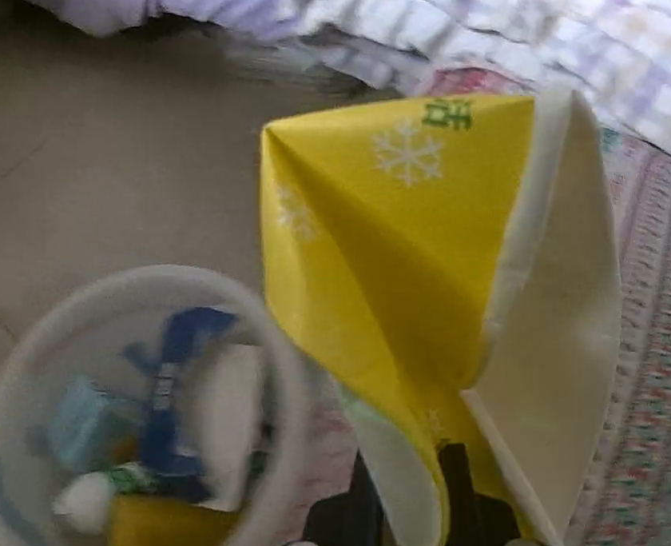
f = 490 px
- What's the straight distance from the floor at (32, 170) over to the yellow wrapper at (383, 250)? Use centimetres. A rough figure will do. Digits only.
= 89
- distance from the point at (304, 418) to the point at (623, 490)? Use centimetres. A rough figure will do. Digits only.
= 16
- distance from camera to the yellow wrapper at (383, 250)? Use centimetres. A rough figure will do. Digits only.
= 8
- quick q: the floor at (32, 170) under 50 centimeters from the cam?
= no
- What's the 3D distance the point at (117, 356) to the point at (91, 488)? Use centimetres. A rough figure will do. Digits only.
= 9
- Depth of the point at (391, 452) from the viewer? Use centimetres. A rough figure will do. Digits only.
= 8
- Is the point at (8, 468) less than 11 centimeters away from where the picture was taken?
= no
